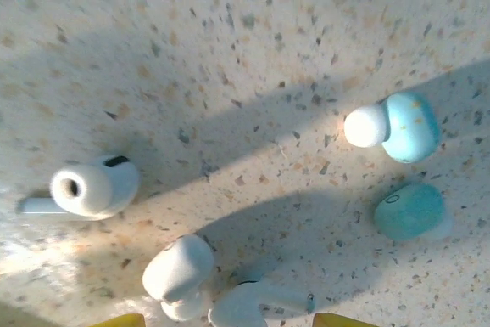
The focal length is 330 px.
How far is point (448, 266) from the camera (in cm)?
12.7
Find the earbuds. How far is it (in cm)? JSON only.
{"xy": [91, 188], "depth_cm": 7.5}
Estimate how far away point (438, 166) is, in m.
0.113
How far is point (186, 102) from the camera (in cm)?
9.1
